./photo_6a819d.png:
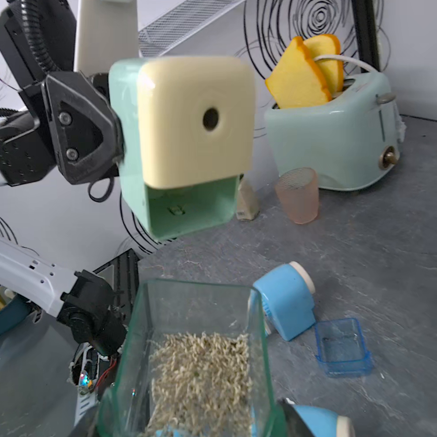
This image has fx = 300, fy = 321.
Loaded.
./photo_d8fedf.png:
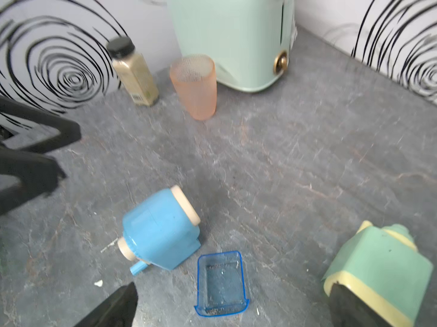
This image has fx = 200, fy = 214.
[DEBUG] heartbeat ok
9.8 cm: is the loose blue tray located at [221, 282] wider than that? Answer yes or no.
No.
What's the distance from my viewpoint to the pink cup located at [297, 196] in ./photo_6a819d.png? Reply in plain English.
In camera coordinates, the pink cup located at [297, 196] in ./photo_6a819d.png has a depth of 52.8 cm.
